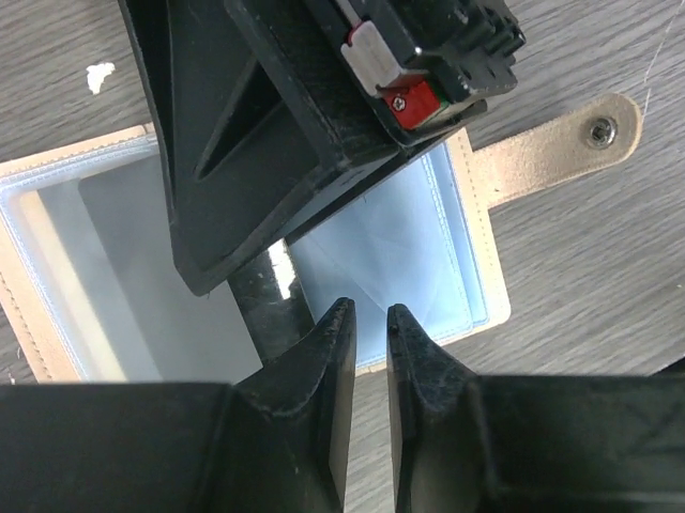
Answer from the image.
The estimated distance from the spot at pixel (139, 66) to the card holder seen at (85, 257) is 73 millimeters.
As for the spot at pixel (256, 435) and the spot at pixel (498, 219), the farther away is the spot at pixel (498, 219).
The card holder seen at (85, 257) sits 152 millimeters from the camera.
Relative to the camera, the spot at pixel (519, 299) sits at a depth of 174 millimeters.
